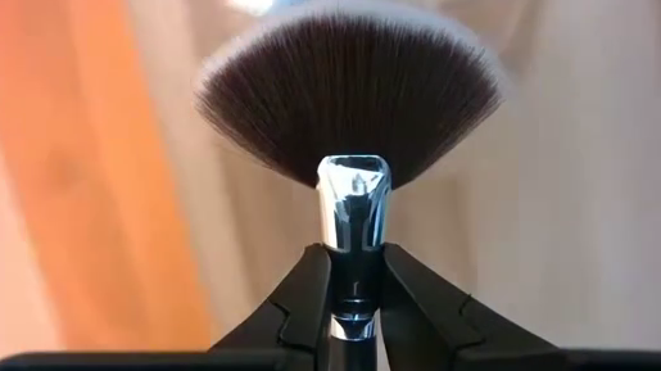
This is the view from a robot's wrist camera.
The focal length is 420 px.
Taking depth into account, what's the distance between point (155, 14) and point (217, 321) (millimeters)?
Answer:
122
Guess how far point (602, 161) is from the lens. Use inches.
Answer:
6.2
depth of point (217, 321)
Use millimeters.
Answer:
169
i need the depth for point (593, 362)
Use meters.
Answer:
0.035
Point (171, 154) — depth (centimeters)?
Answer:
15.9
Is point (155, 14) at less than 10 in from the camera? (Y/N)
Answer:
Y
